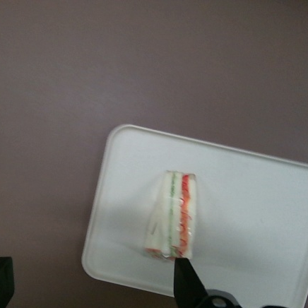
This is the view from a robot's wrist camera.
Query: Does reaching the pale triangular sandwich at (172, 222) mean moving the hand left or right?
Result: Right
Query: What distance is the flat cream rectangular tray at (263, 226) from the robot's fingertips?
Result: 38.2 cm
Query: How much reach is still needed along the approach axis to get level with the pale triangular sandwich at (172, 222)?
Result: 21.2 cm
